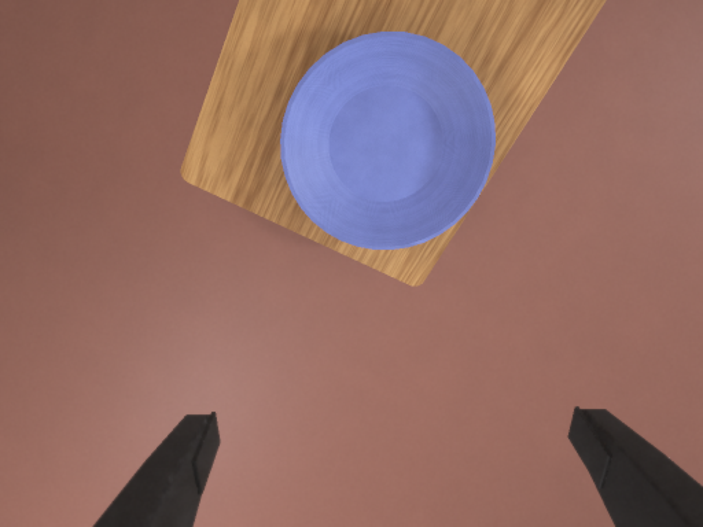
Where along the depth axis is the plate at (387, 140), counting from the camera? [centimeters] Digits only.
35.3
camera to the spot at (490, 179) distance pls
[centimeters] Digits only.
37.1
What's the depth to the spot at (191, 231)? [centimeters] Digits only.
39.1
